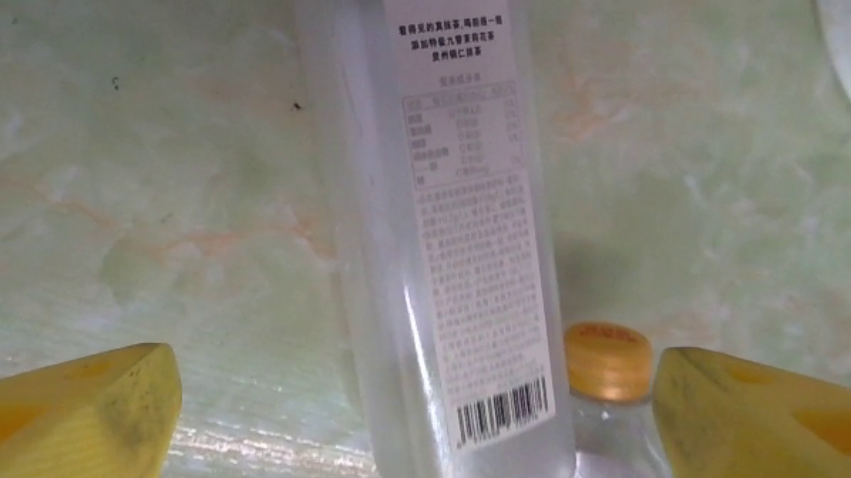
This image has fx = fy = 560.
| Up or down in image to aim the gripper at the orange cap near (611, 357) | down |
| fingertip-to-barcode label near (505, 411) distance (mm) | 70 |
| TCP advance needed to reach the orange cap near (611, 357) (mm) | 63 |
| L/R of the orange cap near (611, 357) w.r.t. gripper | right |
